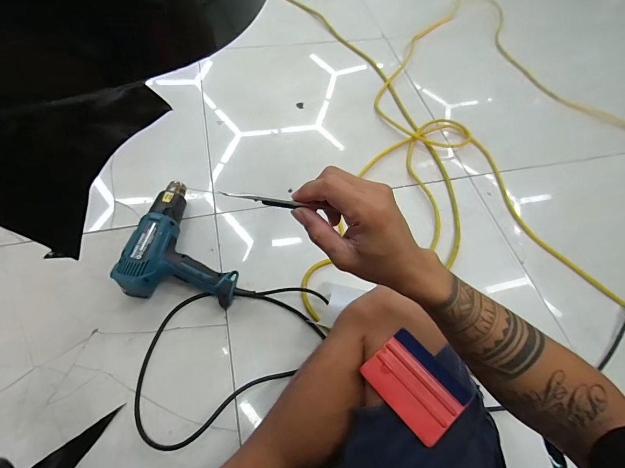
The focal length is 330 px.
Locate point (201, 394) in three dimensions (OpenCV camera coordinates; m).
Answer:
(-0.174, 0.253, 0.517)

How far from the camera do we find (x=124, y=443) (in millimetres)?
476

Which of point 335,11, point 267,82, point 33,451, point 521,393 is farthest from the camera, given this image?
point 335,11

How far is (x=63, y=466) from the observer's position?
1.500 feet

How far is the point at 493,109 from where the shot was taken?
1515 mm

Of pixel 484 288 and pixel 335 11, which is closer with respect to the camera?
pixel 484 288

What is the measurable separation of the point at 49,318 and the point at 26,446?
0.188 m

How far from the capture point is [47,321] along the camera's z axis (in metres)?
0.554

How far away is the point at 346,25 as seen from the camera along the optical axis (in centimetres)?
113.5

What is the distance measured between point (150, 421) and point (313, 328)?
0.925 ft

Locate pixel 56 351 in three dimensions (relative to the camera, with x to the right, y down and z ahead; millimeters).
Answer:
(-414, 189, 531)

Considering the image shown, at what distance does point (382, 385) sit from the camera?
14.30 inches

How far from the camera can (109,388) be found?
510 millimetres

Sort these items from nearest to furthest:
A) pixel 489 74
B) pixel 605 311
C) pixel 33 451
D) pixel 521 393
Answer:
pixel 521 393, pixel 33 451, pixel 605 311, pixel 489 74

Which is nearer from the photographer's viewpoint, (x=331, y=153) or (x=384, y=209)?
(x=384, y=209)

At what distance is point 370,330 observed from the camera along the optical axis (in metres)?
0.405

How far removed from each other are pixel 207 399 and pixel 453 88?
1.753 m

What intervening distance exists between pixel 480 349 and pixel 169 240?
51.3 centimetres

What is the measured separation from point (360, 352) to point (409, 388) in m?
0.067

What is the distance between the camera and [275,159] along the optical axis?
2.439 ft

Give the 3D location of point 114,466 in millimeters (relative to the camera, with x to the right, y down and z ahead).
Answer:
(-279, 327, 464)

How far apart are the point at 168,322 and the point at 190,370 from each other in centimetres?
9.3

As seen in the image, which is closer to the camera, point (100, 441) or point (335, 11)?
point (100, 441)
